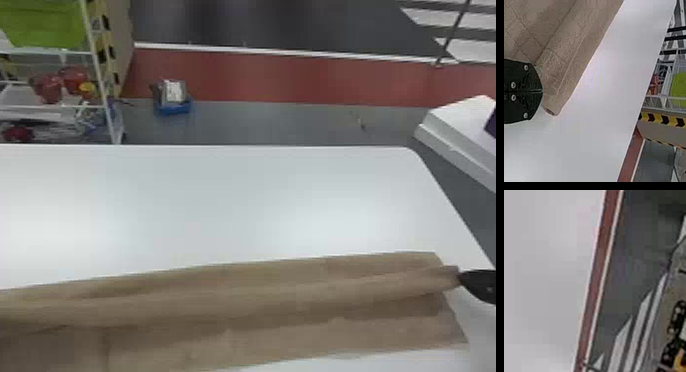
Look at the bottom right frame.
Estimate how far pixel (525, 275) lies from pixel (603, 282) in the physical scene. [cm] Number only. 317.9
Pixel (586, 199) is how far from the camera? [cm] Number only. 59.7
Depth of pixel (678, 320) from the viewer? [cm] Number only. 918.7
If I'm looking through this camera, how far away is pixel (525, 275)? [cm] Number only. 51.9
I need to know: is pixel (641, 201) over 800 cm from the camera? No
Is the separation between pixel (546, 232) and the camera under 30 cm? No
